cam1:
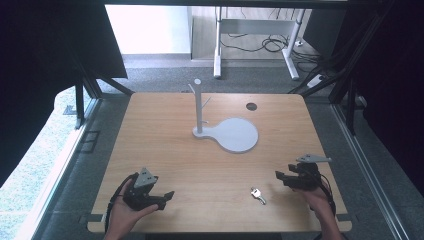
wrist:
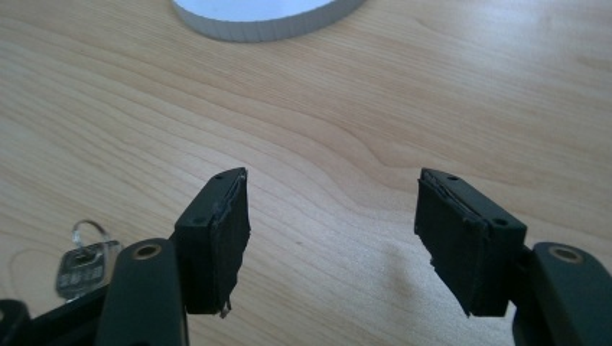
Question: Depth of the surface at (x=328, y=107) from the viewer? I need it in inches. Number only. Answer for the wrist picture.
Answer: 7.0

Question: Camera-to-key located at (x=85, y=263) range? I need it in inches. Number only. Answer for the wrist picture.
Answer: 5.3

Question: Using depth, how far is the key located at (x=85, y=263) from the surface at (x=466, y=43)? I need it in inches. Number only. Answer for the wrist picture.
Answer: 9.2

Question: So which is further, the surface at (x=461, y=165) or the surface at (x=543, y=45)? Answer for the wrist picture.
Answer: surface at (x=543, y=45)

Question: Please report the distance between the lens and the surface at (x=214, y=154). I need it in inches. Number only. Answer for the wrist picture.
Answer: 6.7

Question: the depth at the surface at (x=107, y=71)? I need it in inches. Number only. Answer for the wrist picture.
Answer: 8.5

